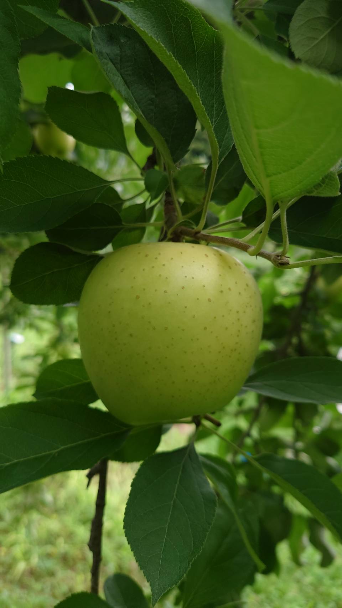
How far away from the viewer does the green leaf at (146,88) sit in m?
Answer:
0.305 m.
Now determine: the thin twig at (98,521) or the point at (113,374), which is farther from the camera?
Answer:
The thin twig at (98,521).
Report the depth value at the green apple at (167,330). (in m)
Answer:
0.306 m.
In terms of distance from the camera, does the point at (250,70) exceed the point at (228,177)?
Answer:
Nope.
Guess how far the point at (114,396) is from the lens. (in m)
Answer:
0.327 m.
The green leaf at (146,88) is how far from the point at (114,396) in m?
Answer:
0.142 m.
